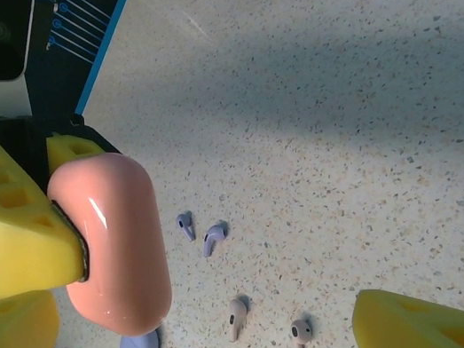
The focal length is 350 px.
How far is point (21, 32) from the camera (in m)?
0.14
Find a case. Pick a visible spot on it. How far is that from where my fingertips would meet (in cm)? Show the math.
Where the fingertips would meet: pixel (204, 307), depth: about 9.3 cm
Case: pixel (114, 246), depth: about 9.9 cm
Forward = object depth - fingertip depth = 9.9 - 9.3 = 0.6 cm
Right of the fingertips: about -2.6 cm
Down from the fingertips: about -1.5 cm
Straight-line distance = sqrt(forward^2 + right^2 + down^2) = sqrt(0.6^2 + (-2.6)^2 + (-1.5)^2) = 3.1 cm
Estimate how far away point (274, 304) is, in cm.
26.7
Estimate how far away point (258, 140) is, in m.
0.33
